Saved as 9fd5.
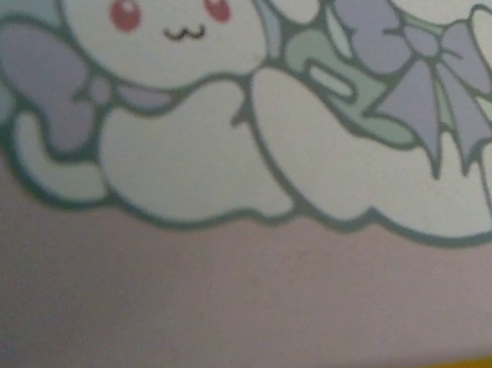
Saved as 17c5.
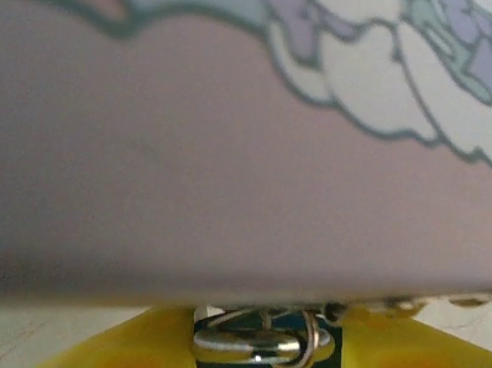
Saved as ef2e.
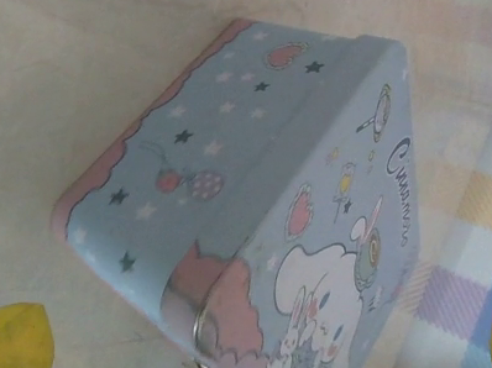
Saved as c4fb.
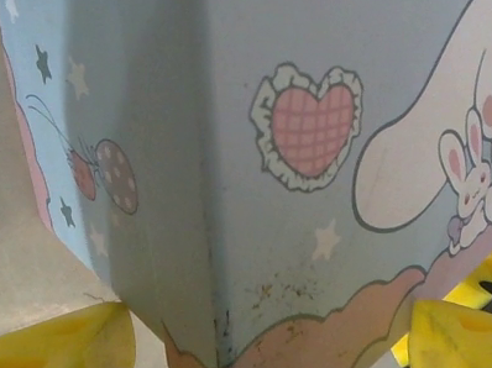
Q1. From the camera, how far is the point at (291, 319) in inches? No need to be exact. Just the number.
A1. 3

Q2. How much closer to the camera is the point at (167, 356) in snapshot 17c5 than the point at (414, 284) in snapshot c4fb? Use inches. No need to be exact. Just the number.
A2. 1

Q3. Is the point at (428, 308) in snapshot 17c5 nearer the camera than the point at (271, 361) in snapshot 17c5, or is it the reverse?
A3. point at (271, 361) in snapshot 17c5

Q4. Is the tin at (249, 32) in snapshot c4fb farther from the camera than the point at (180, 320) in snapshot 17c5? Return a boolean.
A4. False

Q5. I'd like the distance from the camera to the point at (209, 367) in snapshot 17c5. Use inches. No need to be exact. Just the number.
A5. 3

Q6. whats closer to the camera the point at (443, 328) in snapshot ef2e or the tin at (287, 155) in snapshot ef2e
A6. tin at (287, 155) in snapshot ef2e

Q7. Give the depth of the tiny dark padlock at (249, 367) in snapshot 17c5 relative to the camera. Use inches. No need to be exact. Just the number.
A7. 3

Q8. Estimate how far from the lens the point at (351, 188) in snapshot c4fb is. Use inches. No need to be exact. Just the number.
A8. 3

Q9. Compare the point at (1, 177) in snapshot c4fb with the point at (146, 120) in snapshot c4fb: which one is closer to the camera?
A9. point at (146, 120) in snapshot c4fb

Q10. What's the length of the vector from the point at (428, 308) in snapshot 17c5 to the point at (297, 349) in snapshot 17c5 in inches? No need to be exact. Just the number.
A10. 6

